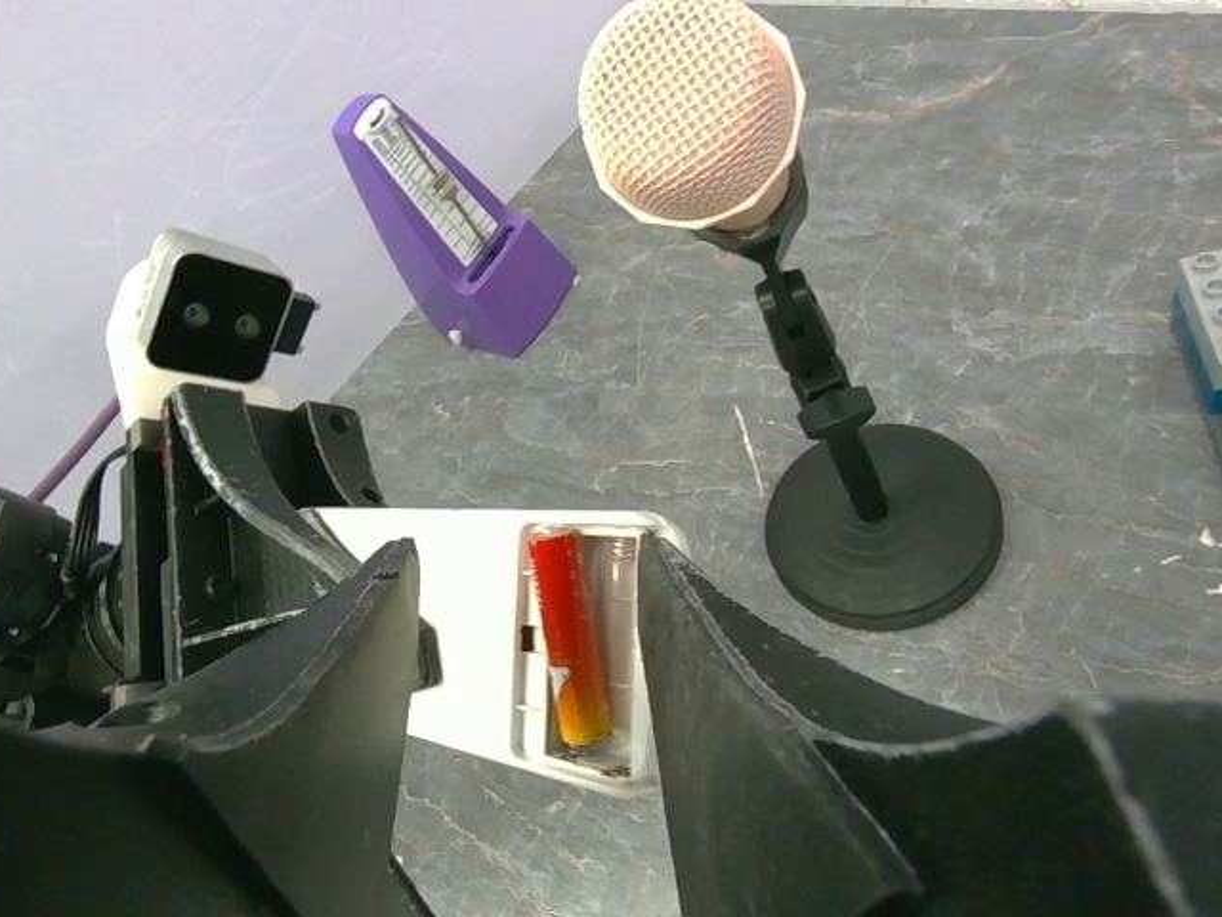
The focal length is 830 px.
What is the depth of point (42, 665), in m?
0.271
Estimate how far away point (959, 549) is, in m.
0.388
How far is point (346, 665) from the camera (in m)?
0.092
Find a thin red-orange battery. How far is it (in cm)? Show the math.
Position in the image: (558, 543)
Edges: (553, 530), (588, 743)
Apparent span = sqrt((588 - 553)^2 + (743 - 530)^2) = 216 px
Actual span: about 4.2 cm
Depth = focal length * actual span / apparent span = 830 * 4.2 / 216 = 16.1 cm
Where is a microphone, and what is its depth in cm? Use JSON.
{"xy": [884, 520], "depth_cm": 41.0}
